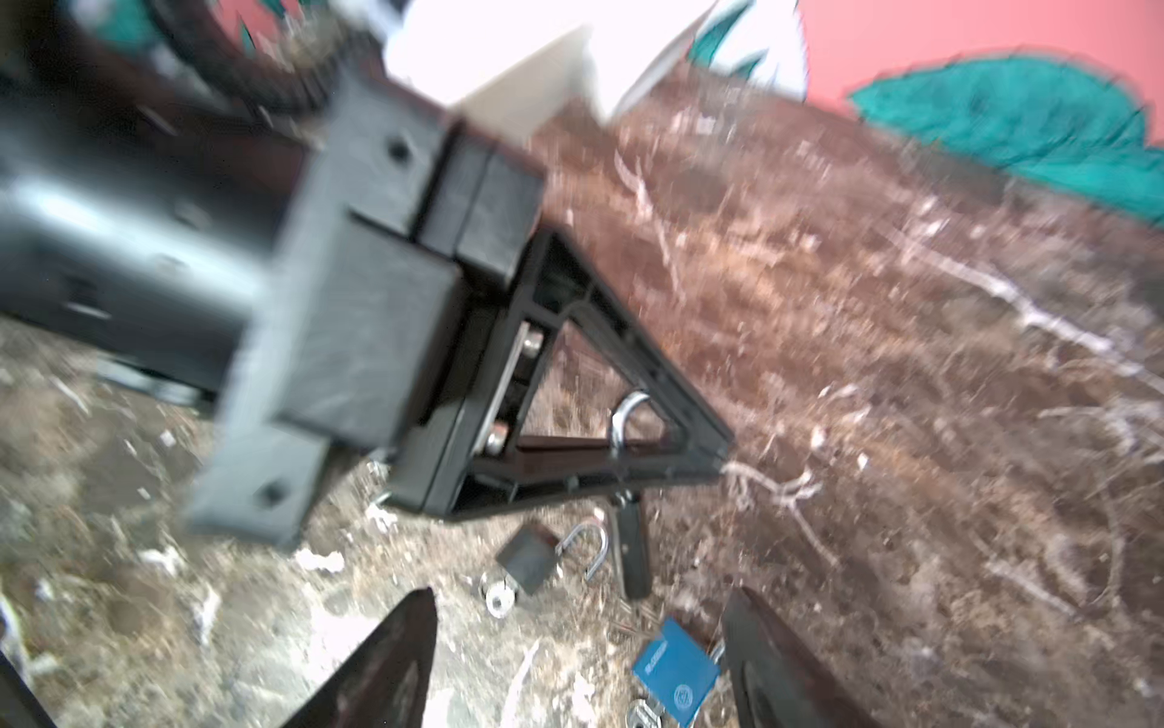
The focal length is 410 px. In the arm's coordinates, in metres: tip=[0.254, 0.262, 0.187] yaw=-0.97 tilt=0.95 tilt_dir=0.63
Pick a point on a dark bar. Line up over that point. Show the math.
Dark bar: at (632, 554)
Where the gripper would land: (583, 609)
Error right in the image ≈ 0.017 m
Error up in the image ≈ 0.014 m
Image right, in the arm's axes = (cos(yaw), sin(yaw)) = (cos(-0.97), sin(-0.97)) = (0.565, -0.825)
Image up, in the arm's axes = (-sin(yaw), cos(yaw)) = (0.825, 0.565)
Move = error right * image right + error up * image up = 0.017 * (0.565, -0.825) + 0.014 * (0.825, 0.565) = (0.021, -0.006) m
Target = tip + move = (0.254, 0.262) + (0.021, -0.006) = (0.275, 0.256) m
Distance to move = sqrt(0.021^2 + (-0.006)^2) = 0.022 m
Already lined up (within 0.02 m)? 0.022 >= 0.02, so no
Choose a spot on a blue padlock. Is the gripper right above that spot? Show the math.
Blue padlock: at (676, 671)
Where the gripper would land: (583, 609)
Error right in the image ≈ 0.051 m
Error up in the image ≈ -0.029 m
Image right, in the arm's axes = (cos(yaw), sin(yaw)) = (cos(-0.97), sin(-0.97)) = (0.565, -0.825)
Image up, in the arm's axes = (-sin(yaw), cos(yaw)) = (0.825, 0.565)
Move = error right * image right + error up * image up = 0.051 * (0.565, -0.825) + (-0.029) * (0.825, 0.565) = (0.005, -0.058) m
Target = tip + move = (0.254, 0.262) + (0.005, -0.058) = (0.259, 0.204) m
Distance to move = sqrt(0.005^2 + (-0.058)^2) = 0.058 m
Lined up (within 0.02 m)? 0.058 >= 0.02, so no
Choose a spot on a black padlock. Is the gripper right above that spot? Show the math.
Black padlock: at (529, 559)
Where the gripper would land: (583, 609)
Error right in the image ≈ -0.033 m
Error up in the image ≈ 0.025 m
Image right, in the arm's axes = (cos(yaw), sin(yaw)) = (cos(-0.97), sin(-0.97)) = (0.565, -0.825)
Image up, in the arm's axes = (-sin(yaw), cos(yaw)) = (0.825, 0.565)
Move = error right * image right + error up * image up = -0.033 * (0.565, -0.825) + 0.025 * (0.825, 0.565) = (0.002, 0.041) m
Target = tip + move = (0.254, 0.262) + (0.002, 0.041) = (0.256, 0.303) m
Distance to move = sqrt(0.002^2 + 0.041^2) = 0.041 m
Lined up (within 0.02 m)? 0.041 >= 0.02, so no
